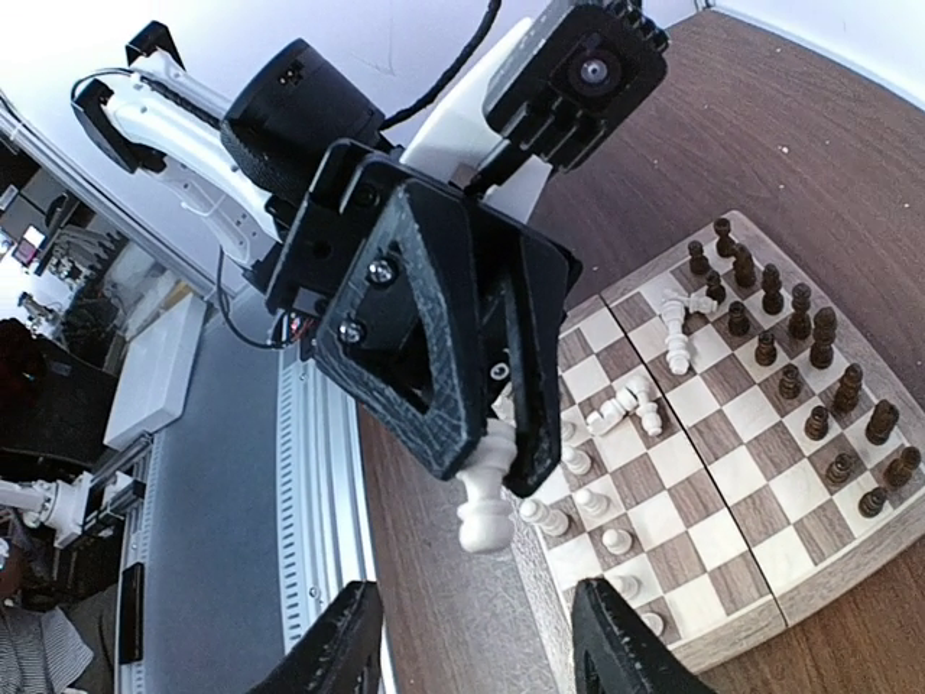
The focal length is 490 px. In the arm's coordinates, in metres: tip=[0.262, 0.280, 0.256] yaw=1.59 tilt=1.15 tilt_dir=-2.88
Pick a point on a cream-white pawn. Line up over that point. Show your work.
Cream-white pawn: pixel (486, 531)
Going straight down, the gripper lands at: (663, 635)
Offset right in the picture ≈ 0.006 m (as if seen from straight overhead; perspective puts the point's pixel left of the landing spot)
Offset up in the picture ≈ 0.014 m
Picture right, in the arm's axes = (cos(yaw), sin(yaw)) = (cos(1.59), sin(1.59)) = (-0.019, 1.000)
Picture up, in the arm's axes = (-sin(yaw), cos(yaw)) = (-1.000, -0.019)
Move = offset right × picture right + offset up × picture up = 0.006 × (-0.019, 1.000) + 0.014 × (-1.000, -0.019) = (-0.014, 0.006) m
Goal = tip + move = (0.262, 0.280) + (-0.014, 0.006) = (0.248, 0.286) m
Distance to move = √((-0.014)² + 0.006²) = 0.015 m
Lined up already (within 0.02 m)? 0.015 < 0.02, so yes
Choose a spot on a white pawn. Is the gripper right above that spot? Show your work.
White pawn: pixel (538, 513)
Going straight down, the gripper lands at: (663, 635)
Offset right in the picture ≈ -0.068 m
Offset up in the picture ≈ 0.094 m
Picture right, in the arm's axes = (cos(yaw), sin(yaw)) = (cos(1.59), sin(1.59)) = (-0.019, 1.000)
Picture up, in the arm's axes = (-sin(yaw), cos(yaw)) = (-1.000, -0.019)
Move = offset right × picture right + offset up × picture up = -0.068 × (-0.019, 1.000) + 0.094 × (-1.000, -0.019) = (-0.093, -0.070) m
Goal = tip + move = (0.262, 0.280) + (-0.093, -0.070) = (0.169, 0.210) m
Distance to move = √((-0.093)² + (-0.070)²) = 0.116 m
Lined up (within 0.02 m)? 0.116 ≥ 0.02, so no
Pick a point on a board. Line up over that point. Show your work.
Board: pixel (749, 542)
Going straight down, the gripper lands at: (663, 635)
Offset right in the picture ≈ 0.065 m
Offset up in the picture ≈ 0.042 m
Picture right, in the arm's axes = (cos(yaw), sin(yaw)) = (cos(1.59), sin(1.59)) = (-0.019, 1.000)
Picture up, in the arm's axes = (-sin(yaw), cos(yaw)) = (-1.000, -0.019)
Move = offset right × picture right + offset up × picture up = 0.065 × (-0.019, 1.000) + 0.042 × (-1.000, -0.019) = (-0.043, 0.064) m
Goal = tip + move = (0.262, 0.280) + (-0.043, 0.064) = (0.219, 0.344) m
Distance to move = √((-0.043)² + 0.064²) = 0.077 m
Lined up already (within 0.02 m)? 0.077 ≥ 0.02, so no
